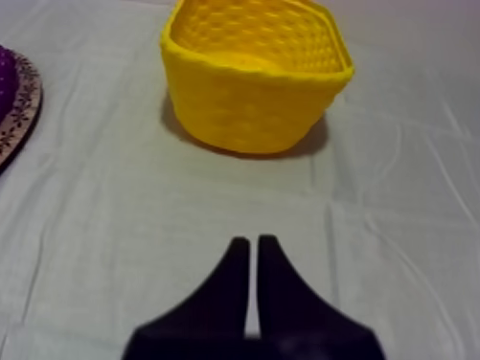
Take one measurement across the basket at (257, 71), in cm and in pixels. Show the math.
Actual span: about 16.5 cm
Opposite edges: (166, 77), (352, 77)
Span in the image = 352 - 166 = 186 px
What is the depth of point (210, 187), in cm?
33.4
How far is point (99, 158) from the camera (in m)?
0.324
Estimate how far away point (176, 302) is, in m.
0.255
